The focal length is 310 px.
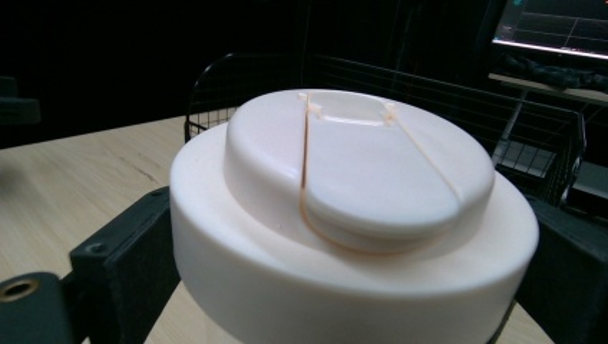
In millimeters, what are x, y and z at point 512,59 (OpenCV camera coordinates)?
(857, -461, 1268)

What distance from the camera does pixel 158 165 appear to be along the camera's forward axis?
1.442 feet

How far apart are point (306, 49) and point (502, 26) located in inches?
39.35

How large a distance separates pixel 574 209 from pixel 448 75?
1.238 m

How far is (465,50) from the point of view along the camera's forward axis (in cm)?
142.9

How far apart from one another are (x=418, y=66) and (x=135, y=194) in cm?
185.2

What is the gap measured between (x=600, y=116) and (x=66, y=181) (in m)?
2.109

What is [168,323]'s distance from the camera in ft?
0.771

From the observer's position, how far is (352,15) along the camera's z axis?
1561 mm

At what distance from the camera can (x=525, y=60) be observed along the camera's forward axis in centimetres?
125.2

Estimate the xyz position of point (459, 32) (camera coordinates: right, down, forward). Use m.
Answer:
(0.734, -0.657, 1.456)

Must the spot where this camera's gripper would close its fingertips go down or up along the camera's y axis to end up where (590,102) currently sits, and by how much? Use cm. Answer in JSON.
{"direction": "up", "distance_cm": 27.1}

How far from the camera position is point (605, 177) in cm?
153.8

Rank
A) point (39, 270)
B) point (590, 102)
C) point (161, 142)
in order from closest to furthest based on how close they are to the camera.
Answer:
1. point (39, 270)
2. point (161, 142)
3. point (590, 102)

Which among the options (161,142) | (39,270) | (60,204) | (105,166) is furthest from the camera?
(161,142)

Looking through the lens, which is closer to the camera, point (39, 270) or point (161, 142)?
point (39, 270)

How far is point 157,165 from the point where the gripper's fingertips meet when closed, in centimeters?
39.2

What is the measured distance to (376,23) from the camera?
1.514 metres

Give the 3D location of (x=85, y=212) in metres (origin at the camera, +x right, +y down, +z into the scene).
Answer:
(-0.233, 0.044, 0.331)

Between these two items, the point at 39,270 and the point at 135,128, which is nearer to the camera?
the point at 39,270

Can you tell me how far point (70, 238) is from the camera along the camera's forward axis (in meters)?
0.295

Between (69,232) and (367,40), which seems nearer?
(69,232)

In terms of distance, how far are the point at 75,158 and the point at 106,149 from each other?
0.043m

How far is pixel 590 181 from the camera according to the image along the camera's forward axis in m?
1.575

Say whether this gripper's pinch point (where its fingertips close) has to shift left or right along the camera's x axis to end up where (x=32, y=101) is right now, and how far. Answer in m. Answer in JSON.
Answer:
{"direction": "left", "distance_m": 0.279}

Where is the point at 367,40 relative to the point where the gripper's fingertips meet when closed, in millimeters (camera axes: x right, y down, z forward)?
(314, -666, 1450)

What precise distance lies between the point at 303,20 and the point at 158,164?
1306 mm
